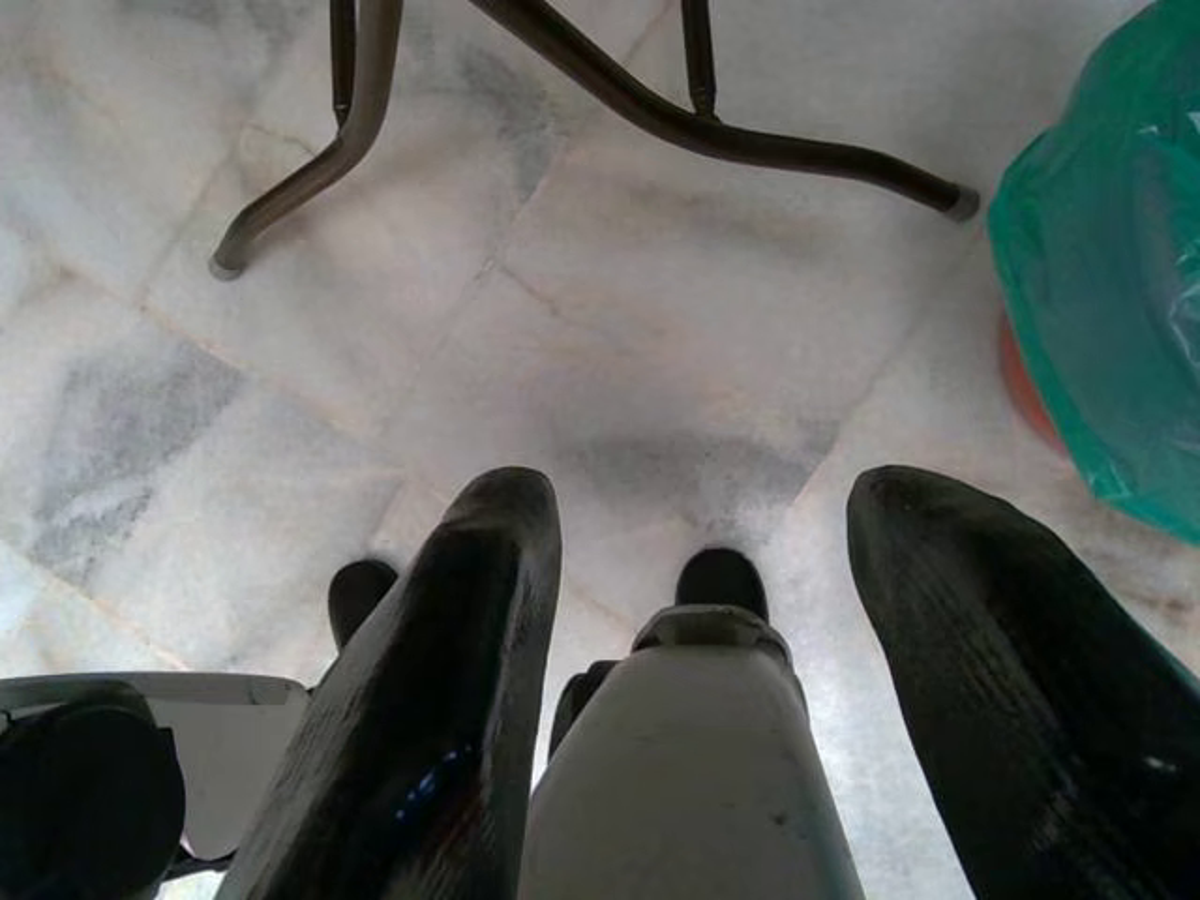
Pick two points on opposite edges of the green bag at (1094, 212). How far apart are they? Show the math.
Real size ≈ 21.6 cm
Edges: (1094, 53), (1094, 492)
Size in pixels = 492 - 53 = 439 px
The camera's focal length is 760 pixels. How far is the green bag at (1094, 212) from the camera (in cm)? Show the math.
Distance = focal length × real size / size in pixels = 760 × 21.6 / 439 = 37.4 cm
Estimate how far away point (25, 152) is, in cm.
73.5
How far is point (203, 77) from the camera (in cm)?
71.0
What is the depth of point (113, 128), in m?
0.72
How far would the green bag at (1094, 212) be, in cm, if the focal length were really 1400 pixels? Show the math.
Distance = focal length × real size / size in pixels = 1400 × 21.6 / 439 = 68.9 cm
